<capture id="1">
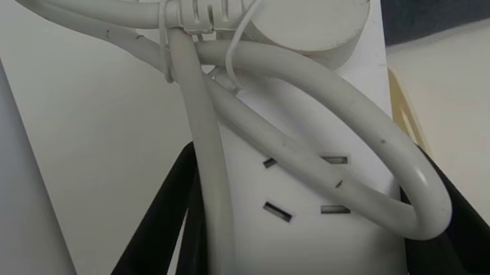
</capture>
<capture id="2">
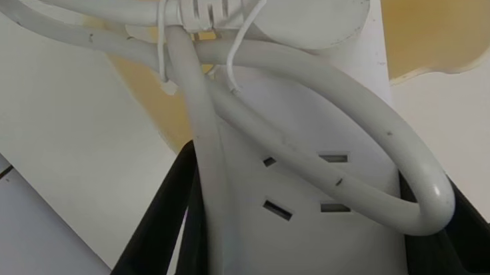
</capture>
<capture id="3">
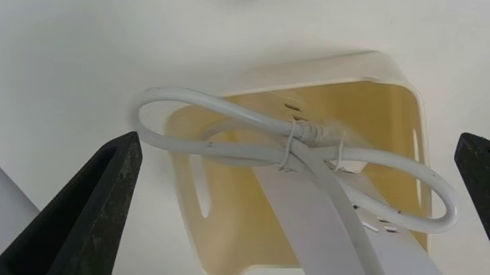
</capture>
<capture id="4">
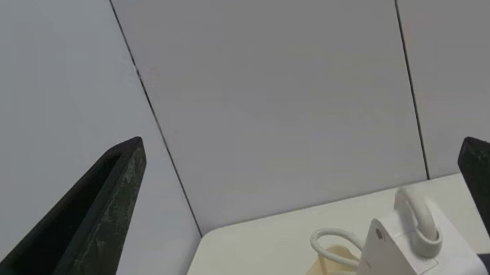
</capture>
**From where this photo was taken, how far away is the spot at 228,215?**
76.3 centimeters

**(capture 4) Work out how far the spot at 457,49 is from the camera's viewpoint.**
61.5 centimeters

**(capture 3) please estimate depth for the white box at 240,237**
36.3 centimeters

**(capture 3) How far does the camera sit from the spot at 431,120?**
30.0 centimeters

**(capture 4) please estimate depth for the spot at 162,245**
62.2 centimeters

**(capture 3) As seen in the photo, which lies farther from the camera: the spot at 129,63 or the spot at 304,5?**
the spot at 129,63

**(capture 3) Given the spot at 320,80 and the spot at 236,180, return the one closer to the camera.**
the spot at 320,80

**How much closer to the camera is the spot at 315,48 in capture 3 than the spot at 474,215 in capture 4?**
24.6 centimeters

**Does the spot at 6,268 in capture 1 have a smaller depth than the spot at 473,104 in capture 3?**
no

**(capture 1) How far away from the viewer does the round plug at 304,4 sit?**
11.2 centimeters

